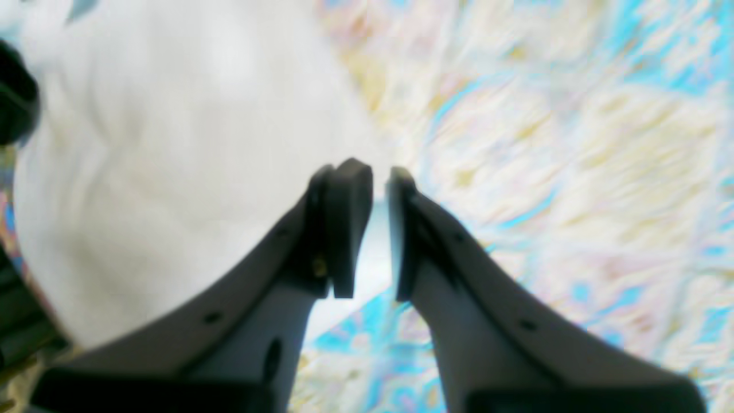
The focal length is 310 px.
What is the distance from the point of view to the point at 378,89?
0.182 m

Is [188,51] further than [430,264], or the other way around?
[188,51]

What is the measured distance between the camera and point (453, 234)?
82mm

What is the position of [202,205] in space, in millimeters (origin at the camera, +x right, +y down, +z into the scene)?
(-101, -1, 192)

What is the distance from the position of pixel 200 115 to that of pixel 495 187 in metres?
0.180

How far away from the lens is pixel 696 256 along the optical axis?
7.80 inches

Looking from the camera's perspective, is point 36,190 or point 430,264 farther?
point 36,190

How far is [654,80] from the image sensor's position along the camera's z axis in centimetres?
18.1

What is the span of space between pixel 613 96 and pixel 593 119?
0.017 meters

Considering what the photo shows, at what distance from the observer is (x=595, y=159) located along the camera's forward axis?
0.188m

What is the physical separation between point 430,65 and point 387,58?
0.97 inches

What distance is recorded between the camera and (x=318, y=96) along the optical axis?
182mm

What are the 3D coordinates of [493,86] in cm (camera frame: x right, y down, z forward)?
(7.3, -6.9, 18.2)

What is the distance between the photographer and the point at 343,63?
180mm

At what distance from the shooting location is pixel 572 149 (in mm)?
187

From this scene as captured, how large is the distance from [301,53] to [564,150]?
0.539 ft

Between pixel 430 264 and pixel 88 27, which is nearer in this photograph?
pixel 430 264

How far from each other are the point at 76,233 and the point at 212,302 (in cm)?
20.2

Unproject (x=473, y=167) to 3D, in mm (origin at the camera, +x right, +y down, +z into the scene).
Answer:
(64, -24, 189)

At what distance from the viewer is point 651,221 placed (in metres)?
0.194

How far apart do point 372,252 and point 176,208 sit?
12.3 cm
